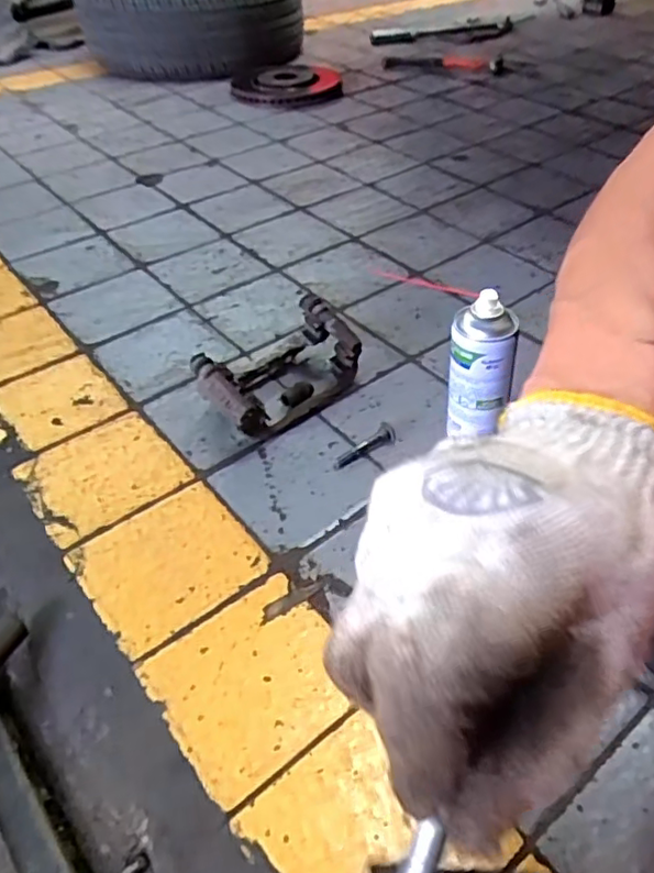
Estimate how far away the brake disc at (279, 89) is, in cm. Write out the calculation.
Endpoints: (230, 86), (343, 86)
Actual span ≈ 28.3 cm
Apparent span = 343 − 230 = 113 px
Focal length ≈ 650 px
Depth = focal length × actual span / apparent span = 650 × 28.3 / 113 = 162.8 cm
